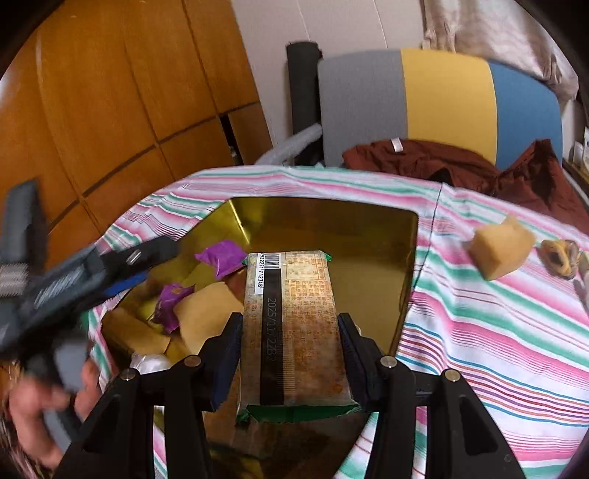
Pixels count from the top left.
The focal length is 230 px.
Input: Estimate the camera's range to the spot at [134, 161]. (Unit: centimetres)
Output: 66.9
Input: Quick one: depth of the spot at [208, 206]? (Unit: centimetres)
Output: 45.1
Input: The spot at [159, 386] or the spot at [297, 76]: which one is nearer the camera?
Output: spot at [159, 386]
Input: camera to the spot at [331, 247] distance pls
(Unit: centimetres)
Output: 27.3
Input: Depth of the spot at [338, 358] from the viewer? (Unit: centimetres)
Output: 9.4
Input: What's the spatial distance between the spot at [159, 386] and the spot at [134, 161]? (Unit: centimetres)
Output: 92.1
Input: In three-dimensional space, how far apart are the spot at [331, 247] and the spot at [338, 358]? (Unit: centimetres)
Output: 19.0
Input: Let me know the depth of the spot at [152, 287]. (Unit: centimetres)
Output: 25.2
